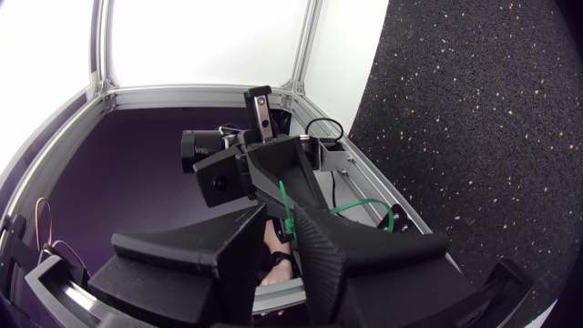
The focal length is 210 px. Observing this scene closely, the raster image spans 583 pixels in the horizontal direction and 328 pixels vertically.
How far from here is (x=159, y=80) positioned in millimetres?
613

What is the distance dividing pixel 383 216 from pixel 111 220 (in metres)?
1.822

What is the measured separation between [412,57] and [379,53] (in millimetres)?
91

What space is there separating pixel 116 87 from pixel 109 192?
4.538ft

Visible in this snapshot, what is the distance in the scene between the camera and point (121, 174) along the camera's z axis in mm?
1550

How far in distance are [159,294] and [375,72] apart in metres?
0.478

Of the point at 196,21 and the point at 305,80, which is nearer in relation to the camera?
the point at 196,21

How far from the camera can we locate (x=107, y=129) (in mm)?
1984

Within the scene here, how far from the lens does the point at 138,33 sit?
486mm

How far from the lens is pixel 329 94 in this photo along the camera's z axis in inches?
23.63

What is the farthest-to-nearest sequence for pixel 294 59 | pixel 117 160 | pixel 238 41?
pixel 117 160 → pixel 294 59 → pixel 238 41

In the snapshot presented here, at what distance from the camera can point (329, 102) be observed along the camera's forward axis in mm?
601

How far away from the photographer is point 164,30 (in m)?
0.520

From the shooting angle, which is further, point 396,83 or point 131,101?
point 131,101

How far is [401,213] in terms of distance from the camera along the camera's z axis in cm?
31.5

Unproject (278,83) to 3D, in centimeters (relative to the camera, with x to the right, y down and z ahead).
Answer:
(-1.8, -27.2, 77.0)

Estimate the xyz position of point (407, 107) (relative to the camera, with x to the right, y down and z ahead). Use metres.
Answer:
(0.231, -0.087, 0.328)

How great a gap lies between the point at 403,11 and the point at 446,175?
324 mm

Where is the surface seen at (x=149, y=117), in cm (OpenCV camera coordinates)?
(-185.9, -51.2, 243.5)

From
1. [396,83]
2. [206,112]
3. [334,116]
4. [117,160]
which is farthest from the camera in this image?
[206,112]

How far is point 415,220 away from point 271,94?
631 millimetres

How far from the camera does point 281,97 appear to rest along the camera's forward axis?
0.762m

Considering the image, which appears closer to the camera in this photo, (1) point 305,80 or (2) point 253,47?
(2) point 253,47
